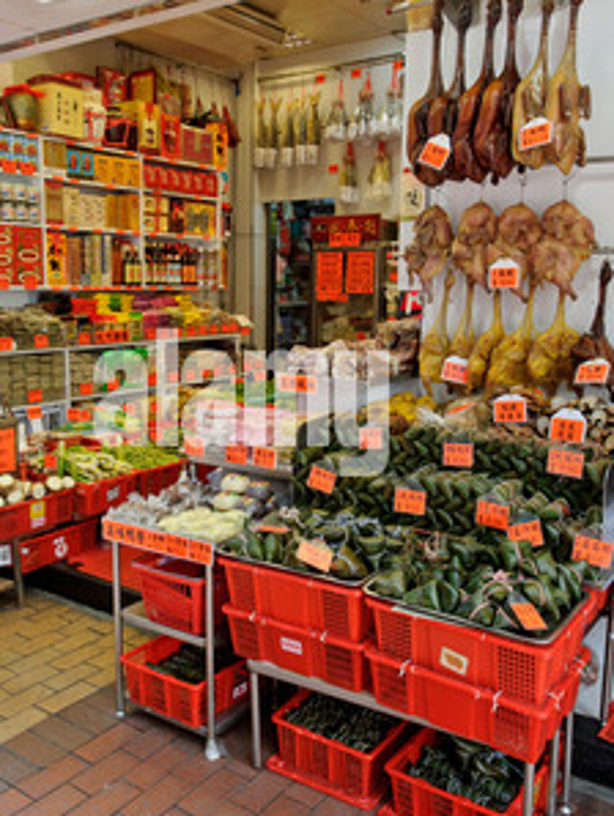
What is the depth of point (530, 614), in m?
2.501
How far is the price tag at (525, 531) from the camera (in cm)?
291.8
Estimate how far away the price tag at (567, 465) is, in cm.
314.1
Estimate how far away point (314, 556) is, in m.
2.902
